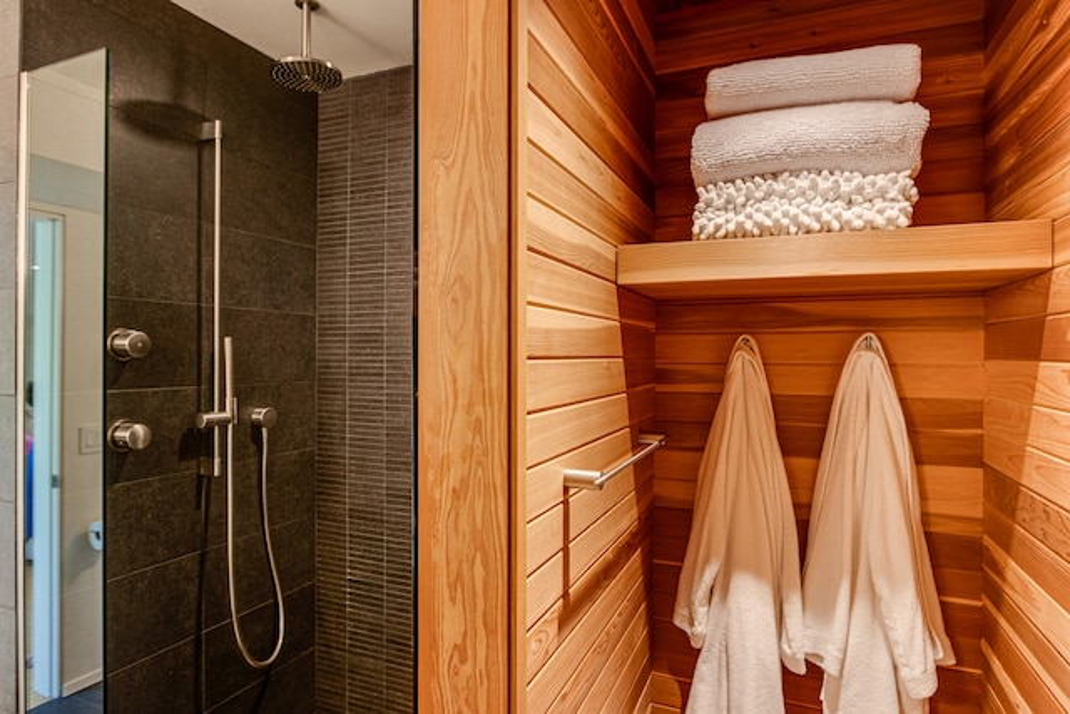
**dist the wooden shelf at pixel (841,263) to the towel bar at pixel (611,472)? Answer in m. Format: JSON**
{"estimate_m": 0.57}

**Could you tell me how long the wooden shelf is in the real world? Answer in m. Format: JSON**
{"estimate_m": 0.80}

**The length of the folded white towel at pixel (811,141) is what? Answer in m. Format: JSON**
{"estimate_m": 0.45}

